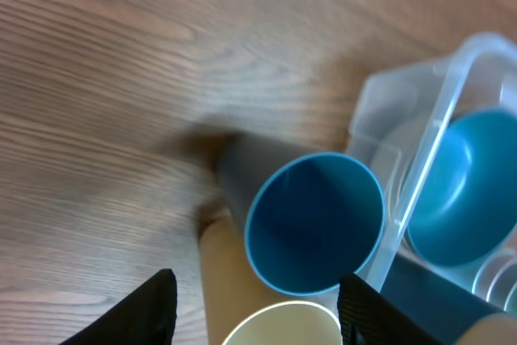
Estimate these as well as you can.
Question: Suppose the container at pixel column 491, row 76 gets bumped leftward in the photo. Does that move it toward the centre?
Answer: Yes

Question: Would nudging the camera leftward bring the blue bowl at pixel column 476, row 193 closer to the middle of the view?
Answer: No

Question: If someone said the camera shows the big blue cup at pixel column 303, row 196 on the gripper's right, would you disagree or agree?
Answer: Agree

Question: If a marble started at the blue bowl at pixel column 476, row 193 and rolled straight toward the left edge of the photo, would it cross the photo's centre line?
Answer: Yes

